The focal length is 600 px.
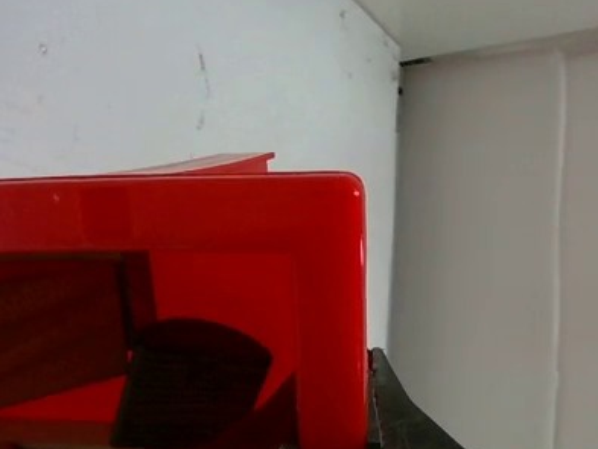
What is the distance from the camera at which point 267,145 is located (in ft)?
1.301

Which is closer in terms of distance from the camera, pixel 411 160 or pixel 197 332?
pixel 197 332

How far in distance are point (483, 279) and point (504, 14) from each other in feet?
0.785

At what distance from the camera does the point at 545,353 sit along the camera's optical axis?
1.737 feet

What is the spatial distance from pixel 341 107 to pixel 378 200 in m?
0.097

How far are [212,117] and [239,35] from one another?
0.194 ft

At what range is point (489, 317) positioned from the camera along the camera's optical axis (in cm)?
56.2

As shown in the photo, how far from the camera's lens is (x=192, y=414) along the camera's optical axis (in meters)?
0.154

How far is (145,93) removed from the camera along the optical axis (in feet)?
1.021

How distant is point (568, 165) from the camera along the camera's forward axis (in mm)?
539

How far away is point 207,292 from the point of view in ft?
0.531

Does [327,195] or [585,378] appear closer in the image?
[327,195]

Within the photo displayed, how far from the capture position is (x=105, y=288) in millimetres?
154

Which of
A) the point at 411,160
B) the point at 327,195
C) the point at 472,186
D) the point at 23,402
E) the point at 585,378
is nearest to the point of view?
the point at 327,195

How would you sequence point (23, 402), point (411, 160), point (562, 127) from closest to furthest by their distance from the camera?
1. point (23, 402)
2. point (562, 127)
3. point (411, 160)

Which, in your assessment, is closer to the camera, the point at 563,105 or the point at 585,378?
the point at 585,378

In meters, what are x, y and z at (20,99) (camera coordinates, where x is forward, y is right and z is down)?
(0.255, -0.109, -0.049)

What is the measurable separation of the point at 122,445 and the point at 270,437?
0.079m

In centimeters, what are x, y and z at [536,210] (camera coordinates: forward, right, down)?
(54.9, 22.4, -1.3)

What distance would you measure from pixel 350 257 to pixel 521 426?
0.527 m

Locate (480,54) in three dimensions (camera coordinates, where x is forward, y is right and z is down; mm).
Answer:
(593, 179, -168)

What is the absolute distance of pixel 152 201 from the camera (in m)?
0.086
